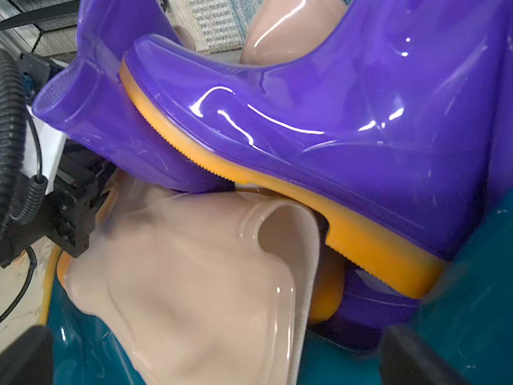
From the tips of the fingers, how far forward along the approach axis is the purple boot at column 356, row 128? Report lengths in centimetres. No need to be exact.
11 cm
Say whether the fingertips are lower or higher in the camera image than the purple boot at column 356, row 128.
Lower
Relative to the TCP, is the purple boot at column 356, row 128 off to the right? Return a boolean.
True
